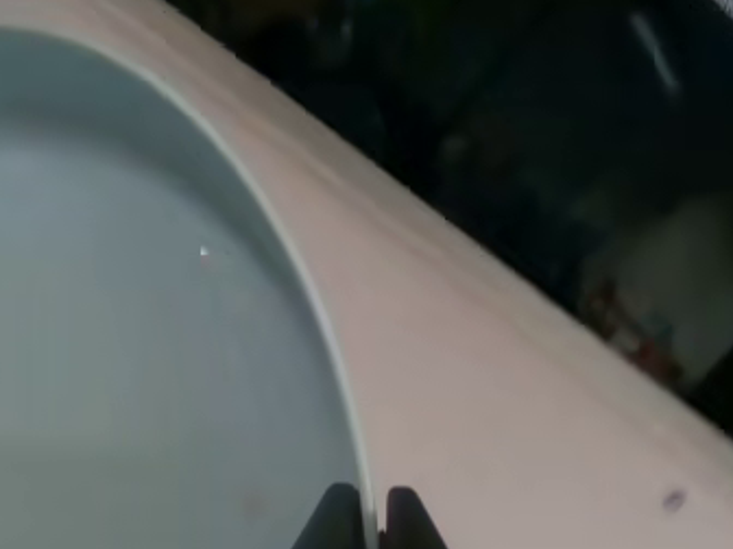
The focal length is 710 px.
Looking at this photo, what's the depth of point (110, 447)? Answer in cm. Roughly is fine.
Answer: about 13 centimeters
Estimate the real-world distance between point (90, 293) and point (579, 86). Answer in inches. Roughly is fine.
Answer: about 19 inches
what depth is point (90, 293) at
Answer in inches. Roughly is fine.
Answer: about 5 inches
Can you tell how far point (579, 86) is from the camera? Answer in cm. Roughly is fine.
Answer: about 53 centimeters
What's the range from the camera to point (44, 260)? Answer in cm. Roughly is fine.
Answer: about 13 centimeters
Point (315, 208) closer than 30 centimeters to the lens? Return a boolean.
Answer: false
